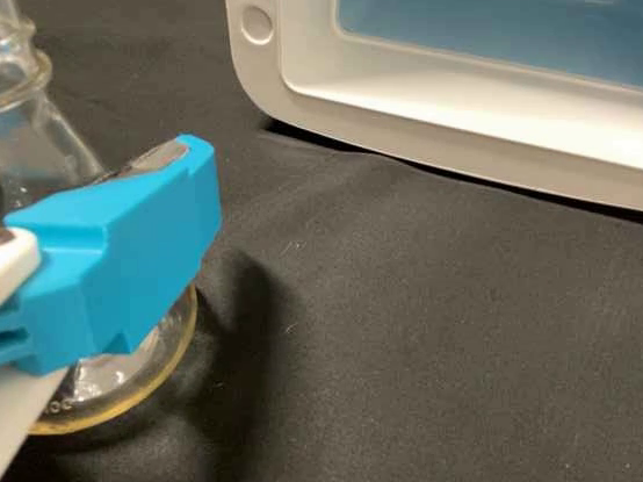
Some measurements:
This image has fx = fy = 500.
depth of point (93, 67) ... 0.351 metres
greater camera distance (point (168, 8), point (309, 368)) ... point (168, 8)
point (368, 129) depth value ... 0.278 metres
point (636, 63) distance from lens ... 0.310 metres
